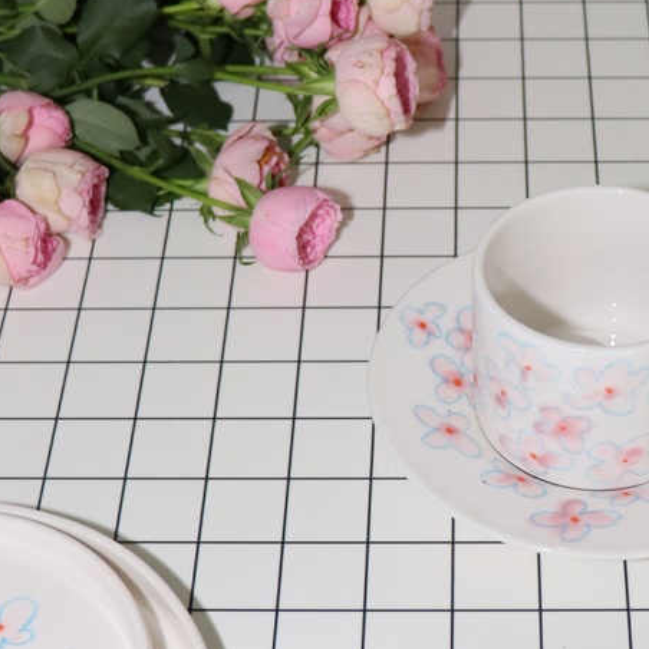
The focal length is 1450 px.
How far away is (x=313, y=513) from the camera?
2.42ft

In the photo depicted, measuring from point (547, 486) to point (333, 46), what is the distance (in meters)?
0.32

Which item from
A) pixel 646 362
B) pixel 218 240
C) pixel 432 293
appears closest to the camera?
pixel 646 362

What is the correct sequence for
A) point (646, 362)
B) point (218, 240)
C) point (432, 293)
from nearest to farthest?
point (646, 362) → point (432, 293) → point (218, 240)

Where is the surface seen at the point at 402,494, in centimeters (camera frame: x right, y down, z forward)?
(4, 9, 74)

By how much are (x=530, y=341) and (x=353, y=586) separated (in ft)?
0.53

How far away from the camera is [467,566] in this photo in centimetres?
71

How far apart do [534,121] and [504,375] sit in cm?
33

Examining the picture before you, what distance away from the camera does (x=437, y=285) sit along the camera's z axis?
762 millimetres

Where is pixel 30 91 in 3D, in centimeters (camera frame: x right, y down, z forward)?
(-17, -13, 89)

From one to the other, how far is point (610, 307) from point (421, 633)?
190mm

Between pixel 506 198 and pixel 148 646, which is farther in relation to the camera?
pixel 506 198

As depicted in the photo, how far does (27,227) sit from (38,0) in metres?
0.15

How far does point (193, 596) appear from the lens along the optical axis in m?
0.71

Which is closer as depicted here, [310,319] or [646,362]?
[646,362]

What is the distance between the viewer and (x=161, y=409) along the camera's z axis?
0.80 metres

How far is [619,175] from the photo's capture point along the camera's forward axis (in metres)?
0.90

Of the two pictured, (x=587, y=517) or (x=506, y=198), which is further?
(x=506, y=198)

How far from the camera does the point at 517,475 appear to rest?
2.19ft

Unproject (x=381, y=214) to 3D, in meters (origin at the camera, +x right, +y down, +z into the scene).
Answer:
(0.03, -0.07, 0.89)

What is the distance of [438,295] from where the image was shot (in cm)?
76

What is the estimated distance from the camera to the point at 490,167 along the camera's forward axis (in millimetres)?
915

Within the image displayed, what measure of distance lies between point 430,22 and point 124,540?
354 mm
